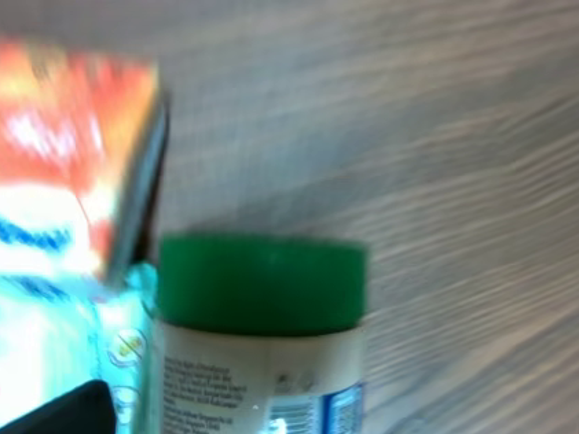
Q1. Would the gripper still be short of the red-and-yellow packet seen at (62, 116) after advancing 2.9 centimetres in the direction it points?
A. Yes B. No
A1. A

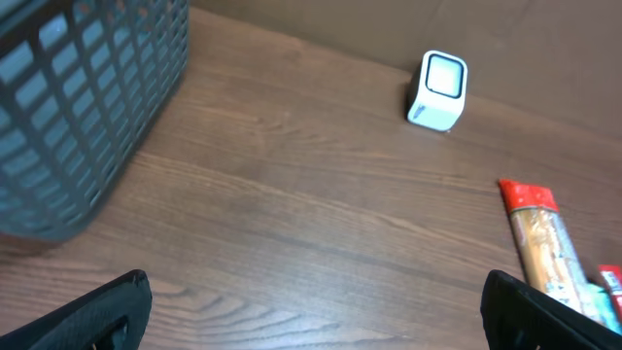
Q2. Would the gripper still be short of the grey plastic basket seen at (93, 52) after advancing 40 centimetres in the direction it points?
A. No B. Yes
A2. A

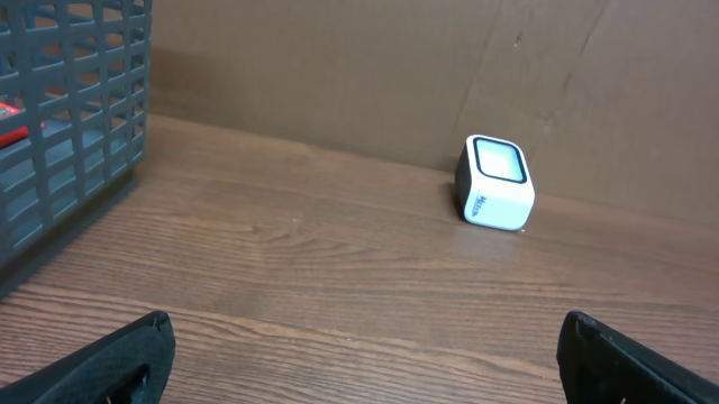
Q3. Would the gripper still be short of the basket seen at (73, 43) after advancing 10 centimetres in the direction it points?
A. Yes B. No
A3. A

